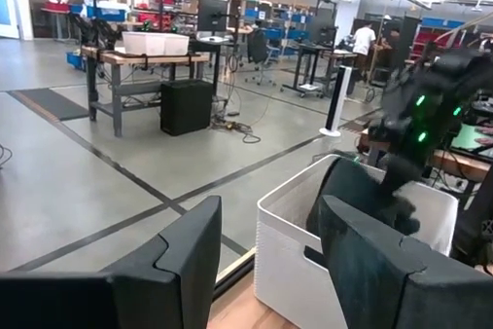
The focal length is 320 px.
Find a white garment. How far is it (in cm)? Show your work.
Location: (365, 37)
Opposite edges: (359, 52), (368, 27)
Apparent size = √((368 − 359)² + (52 − 27)²) = 27 px
Actual size ≈ 44.0 cm
Distance from the camera = focal length × actual size / apparent size = 320 × 44.0 / 27 = 521.5 cm
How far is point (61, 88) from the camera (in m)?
4.732
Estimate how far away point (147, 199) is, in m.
2.505
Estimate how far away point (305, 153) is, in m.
3.715
